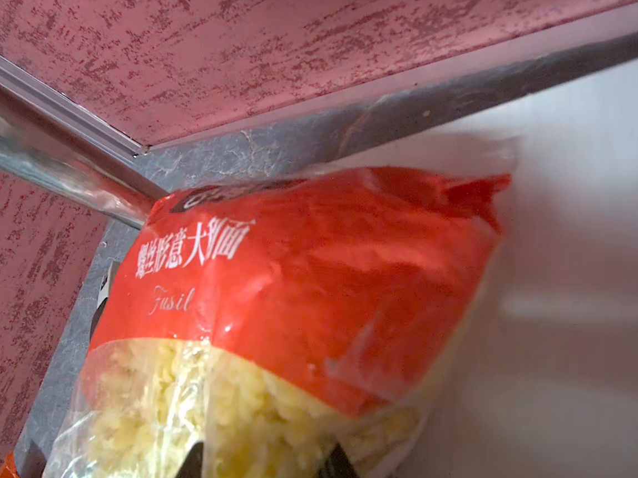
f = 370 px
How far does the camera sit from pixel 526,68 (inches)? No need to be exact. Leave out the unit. 9
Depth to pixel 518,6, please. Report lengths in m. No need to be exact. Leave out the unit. 0.24
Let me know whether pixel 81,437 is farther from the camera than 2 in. Yes.
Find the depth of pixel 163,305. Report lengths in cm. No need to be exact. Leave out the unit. 11
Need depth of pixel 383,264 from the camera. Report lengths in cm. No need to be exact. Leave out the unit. 9
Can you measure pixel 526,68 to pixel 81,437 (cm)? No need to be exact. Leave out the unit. 27
